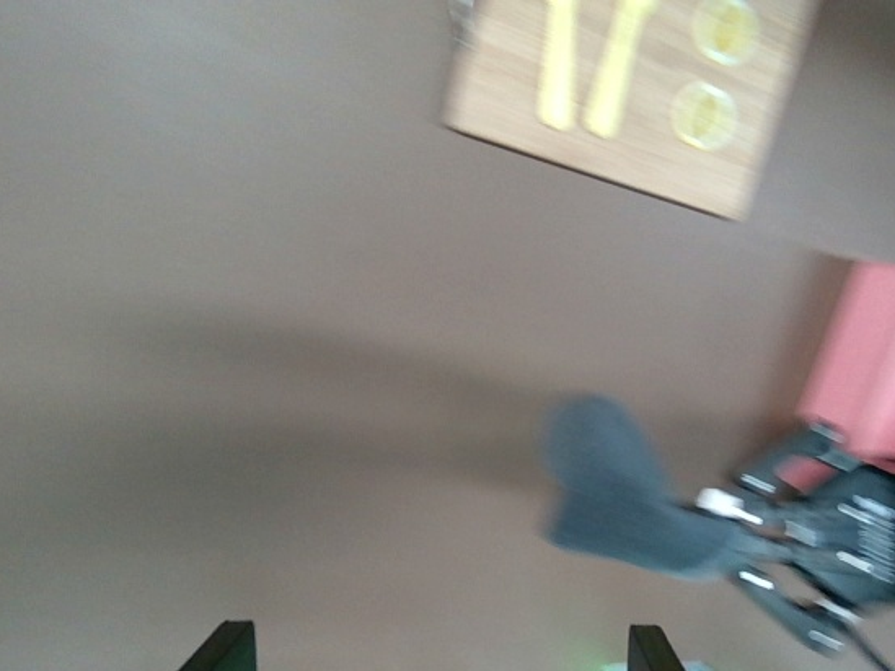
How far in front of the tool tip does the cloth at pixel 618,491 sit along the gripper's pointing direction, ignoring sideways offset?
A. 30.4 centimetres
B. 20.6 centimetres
B. 20.6 centimetres
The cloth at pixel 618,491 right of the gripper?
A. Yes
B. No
A. Yes
